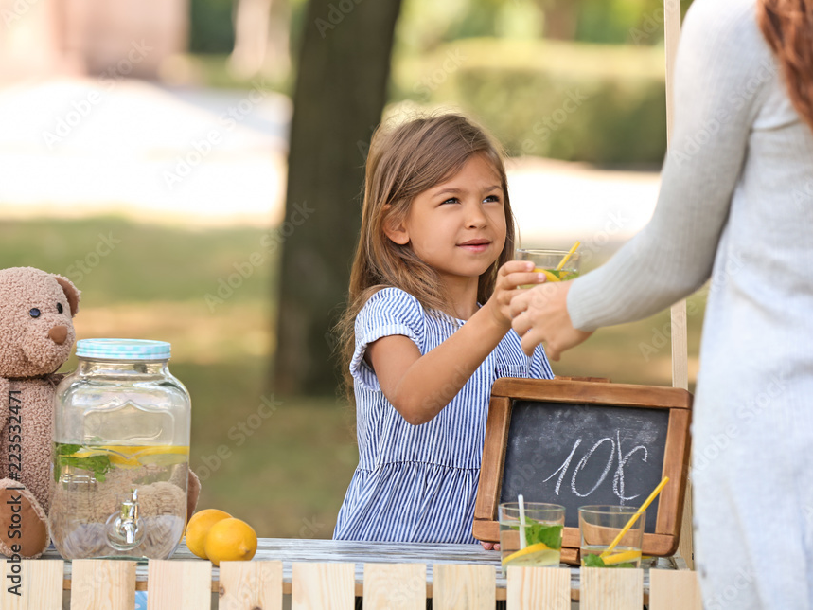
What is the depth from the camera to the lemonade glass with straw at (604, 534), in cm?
396.5
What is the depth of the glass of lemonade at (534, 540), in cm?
398.1
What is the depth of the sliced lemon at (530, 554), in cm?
397.8
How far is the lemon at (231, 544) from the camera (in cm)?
400.5
